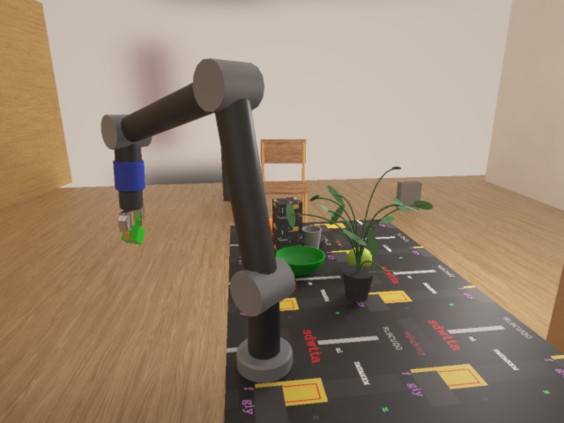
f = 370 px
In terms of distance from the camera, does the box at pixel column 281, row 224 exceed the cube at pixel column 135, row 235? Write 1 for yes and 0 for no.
1
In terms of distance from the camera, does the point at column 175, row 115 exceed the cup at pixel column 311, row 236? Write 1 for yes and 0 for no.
0
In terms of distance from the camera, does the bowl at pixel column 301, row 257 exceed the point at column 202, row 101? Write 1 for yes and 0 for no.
1
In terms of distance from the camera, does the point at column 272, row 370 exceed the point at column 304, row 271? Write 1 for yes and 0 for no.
0
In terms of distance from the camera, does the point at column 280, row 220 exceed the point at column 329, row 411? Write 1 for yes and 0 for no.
1
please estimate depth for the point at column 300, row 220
115.6 cm
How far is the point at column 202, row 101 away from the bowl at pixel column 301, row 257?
67.5 cm
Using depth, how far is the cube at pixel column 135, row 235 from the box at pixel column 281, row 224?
42.2 cm
